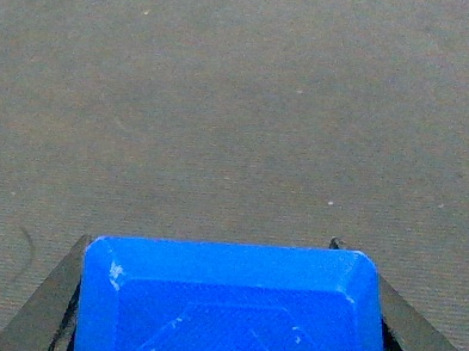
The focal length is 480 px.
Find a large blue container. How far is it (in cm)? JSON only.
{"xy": [187, 321], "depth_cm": 6.6}
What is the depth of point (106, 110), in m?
0.391
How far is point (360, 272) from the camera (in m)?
0.073
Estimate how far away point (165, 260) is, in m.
0.071
